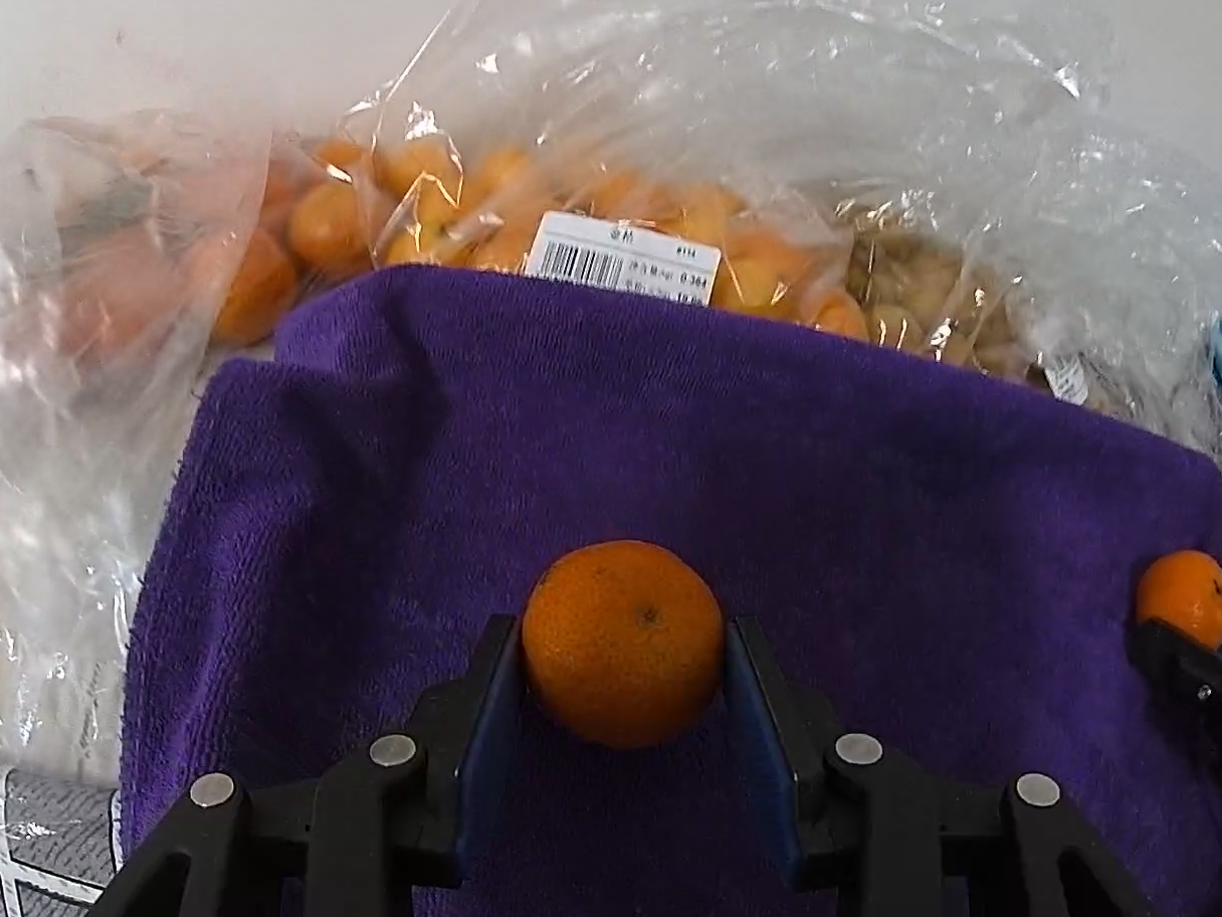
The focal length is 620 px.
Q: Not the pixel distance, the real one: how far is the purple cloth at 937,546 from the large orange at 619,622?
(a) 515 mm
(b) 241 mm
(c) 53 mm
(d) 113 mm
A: (d) 113 mm
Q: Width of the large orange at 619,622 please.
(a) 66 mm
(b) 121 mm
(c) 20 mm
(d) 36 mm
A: (d) 36 mm
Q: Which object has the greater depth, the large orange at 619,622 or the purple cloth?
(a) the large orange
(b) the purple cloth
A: (b) the purple cloth
